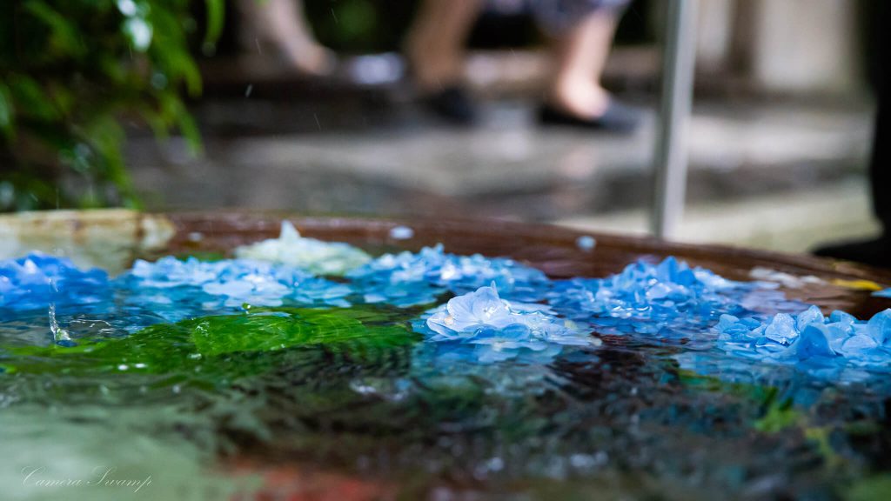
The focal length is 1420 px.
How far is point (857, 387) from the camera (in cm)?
127.3
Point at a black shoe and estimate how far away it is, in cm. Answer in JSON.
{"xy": [602, 123], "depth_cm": 304.8}
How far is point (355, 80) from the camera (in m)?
3.49
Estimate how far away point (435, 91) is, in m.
3.19
